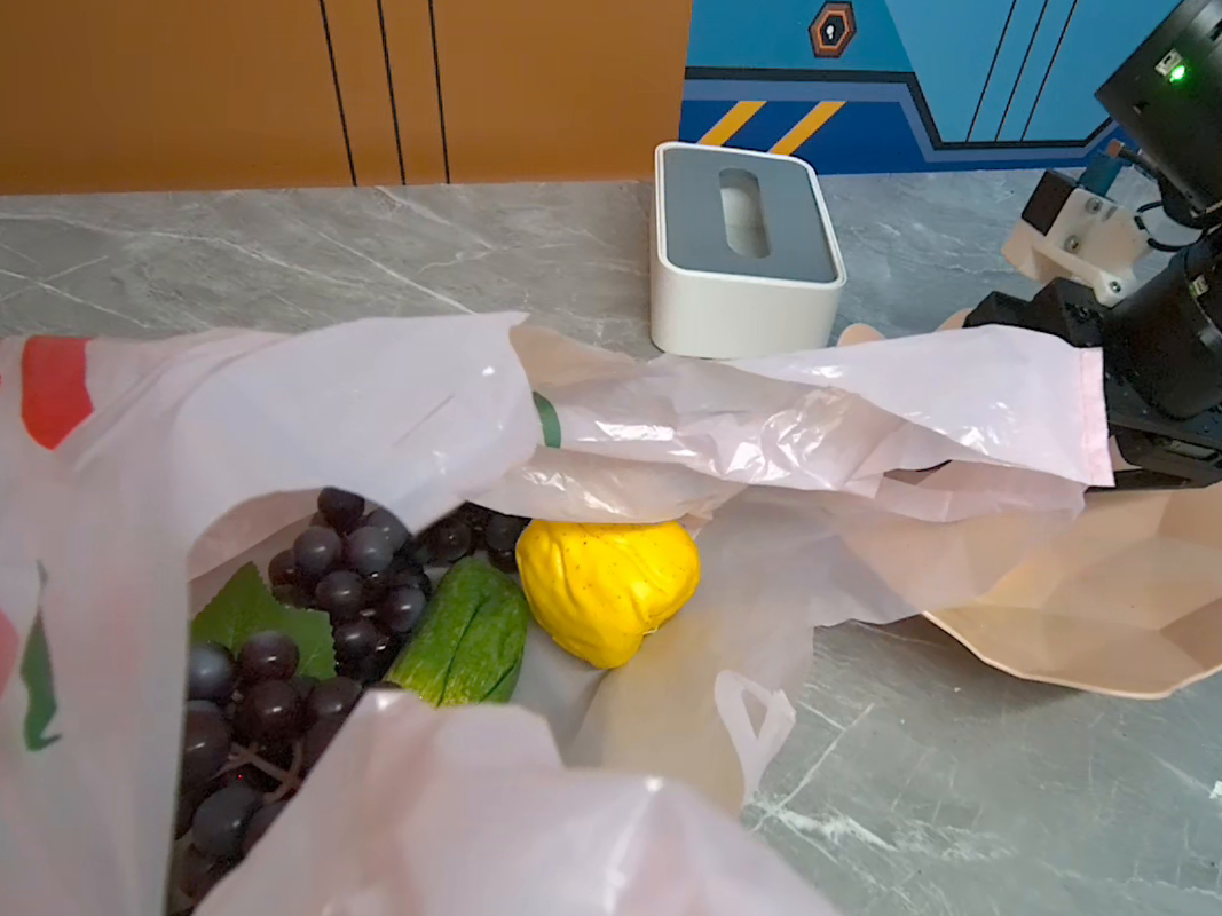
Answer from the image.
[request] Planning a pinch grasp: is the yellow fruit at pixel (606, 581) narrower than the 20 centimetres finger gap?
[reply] Yes.
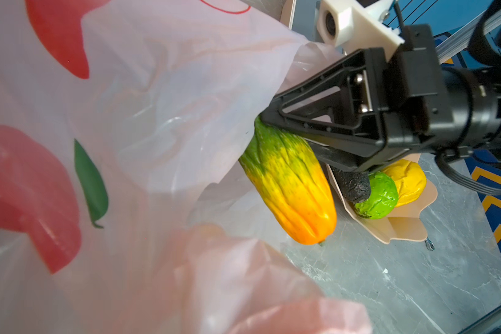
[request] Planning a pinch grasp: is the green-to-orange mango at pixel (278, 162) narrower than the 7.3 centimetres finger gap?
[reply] Yes.
